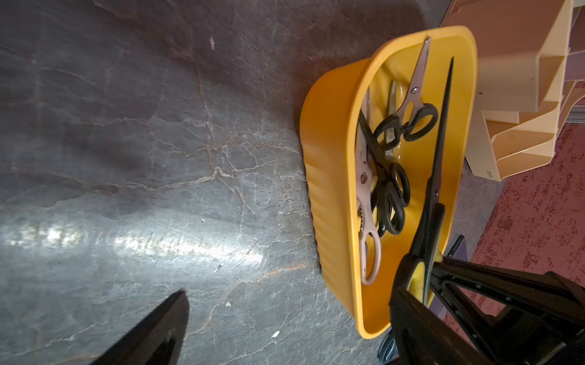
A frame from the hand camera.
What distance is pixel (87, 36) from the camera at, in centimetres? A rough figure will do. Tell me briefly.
In this image, the depth of pixel (87, 36) is roughly 9 centimetres.
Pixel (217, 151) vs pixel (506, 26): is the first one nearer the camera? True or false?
True.
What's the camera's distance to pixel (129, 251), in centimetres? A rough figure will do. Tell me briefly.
The camera is separated from pixel (129, 251) by 13 centimetres.
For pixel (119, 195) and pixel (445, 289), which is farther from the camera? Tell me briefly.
Comparing pixel (445, 289) and pixel (119, 195), the more distant object is pixel (445, 289).
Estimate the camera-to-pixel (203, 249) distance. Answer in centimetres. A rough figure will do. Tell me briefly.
Pixel (203, 249) has a depth from the camera of 15 centimetres.
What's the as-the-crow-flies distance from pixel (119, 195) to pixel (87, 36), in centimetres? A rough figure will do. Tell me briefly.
The straight-line distance between pixel (119, 195) and pixel (87, 36) is 7 centimetres.
